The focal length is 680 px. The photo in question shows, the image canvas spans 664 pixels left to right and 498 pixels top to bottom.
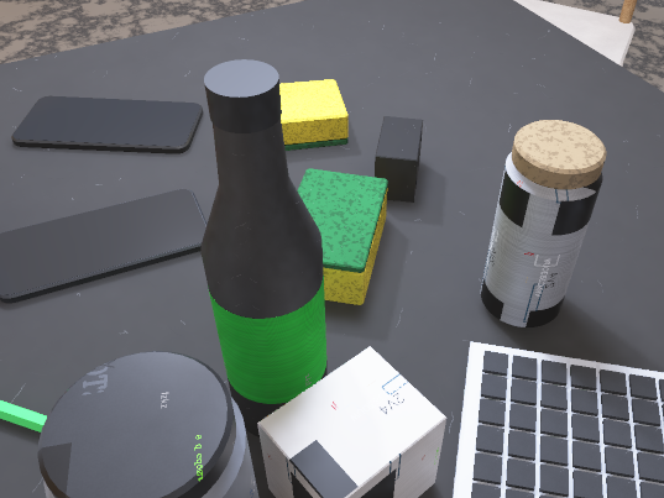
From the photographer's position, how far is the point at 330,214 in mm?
508

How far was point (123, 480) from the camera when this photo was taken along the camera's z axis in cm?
25.4

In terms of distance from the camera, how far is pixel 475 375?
17.01 inches

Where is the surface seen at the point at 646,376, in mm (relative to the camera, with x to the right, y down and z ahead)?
(206, 84, 427)

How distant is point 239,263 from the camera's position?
0.319m

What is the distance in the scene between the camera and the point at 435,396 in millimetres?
438

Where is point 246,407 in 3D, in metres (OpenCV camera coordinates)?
(-0.049, 0.093, 0.402)

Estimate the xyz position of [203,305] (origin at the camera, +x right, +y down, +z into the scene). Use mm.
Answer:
(-92, 41, 499)

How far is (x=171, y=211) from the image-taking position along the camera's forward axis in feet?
1.844

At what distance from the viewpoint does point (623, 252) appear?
530mm

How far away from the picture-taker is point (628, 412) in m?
0.405

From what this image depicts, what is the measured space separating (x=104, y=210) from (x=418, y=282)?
26.0 cm

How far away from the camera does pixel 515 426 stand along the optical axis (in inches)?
15.80
